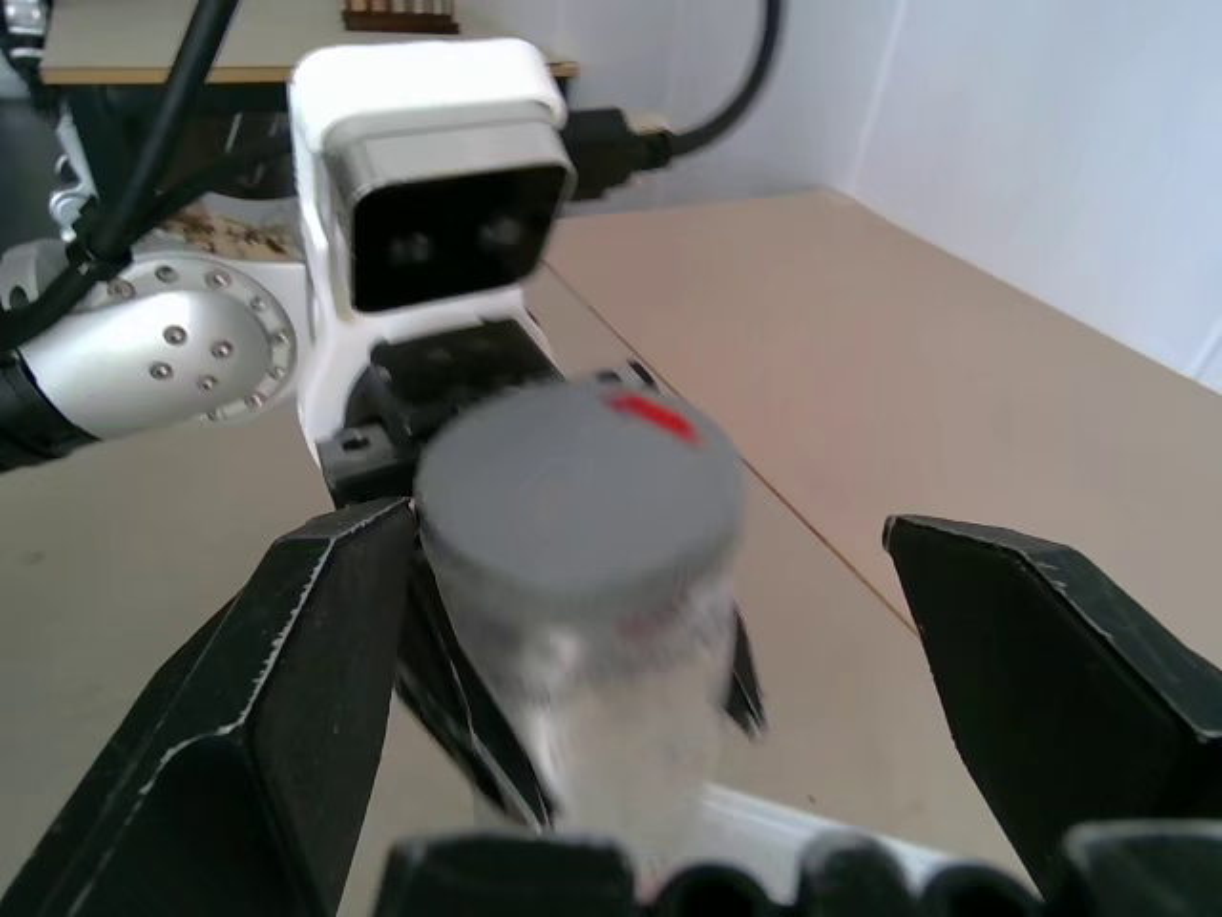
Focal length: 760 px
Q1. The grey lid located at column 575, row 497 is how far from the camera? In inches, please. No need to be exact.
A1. Maybe 4 in.

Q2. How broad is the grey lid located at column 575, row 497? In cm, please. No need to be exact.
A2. Best guess: 5 cm.

